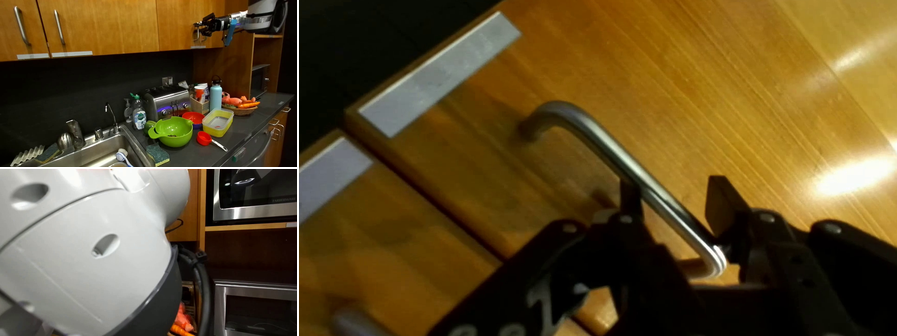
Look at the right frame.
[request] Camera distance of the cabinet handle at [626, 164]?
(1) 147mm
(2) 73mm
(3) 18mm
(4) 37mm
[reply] 1
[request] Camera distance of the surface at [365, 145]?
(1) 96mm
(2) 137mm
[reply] 2
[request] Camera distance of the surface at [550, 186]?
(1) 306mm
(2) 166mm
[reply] 2
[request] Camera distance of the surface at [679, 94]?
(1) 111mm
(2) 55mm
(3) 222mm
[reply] 3
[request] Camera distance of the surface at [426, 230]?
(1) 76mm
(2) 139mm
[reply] 2
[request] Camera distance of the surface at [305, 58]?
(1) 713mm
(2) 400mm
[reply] 2
